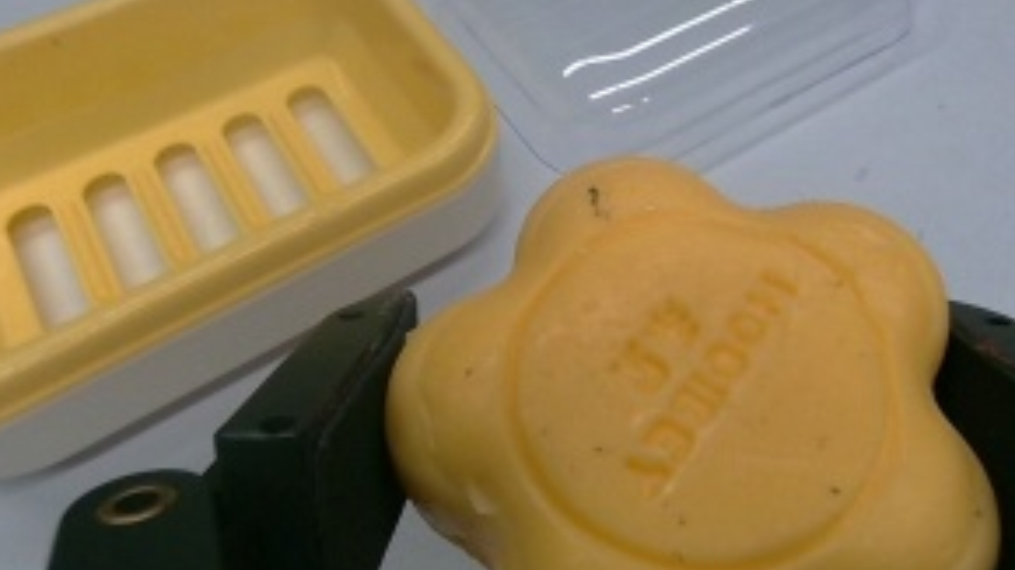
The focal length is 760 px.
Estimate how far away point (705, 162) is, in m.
0.198
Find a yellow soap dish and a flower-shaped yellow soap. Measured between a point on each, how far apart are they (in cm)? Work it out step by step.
Yellow soap dish: at (152, 176), depth ≈ 18.3 cm
Flower-shaped yellow soap: at (677, 445), depth ≈ 6.7 cm
Difference in the image plane ≈ 12.1 cm
Depth difference = 18.3 - 6.7 = 11.6 cm
Distance = √(difference in the image plane² + depth difference²) = √(12.1² + 11.6²) = 16.8 cm
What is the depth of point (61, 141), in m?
0.182
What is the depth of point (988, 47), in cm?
22.1
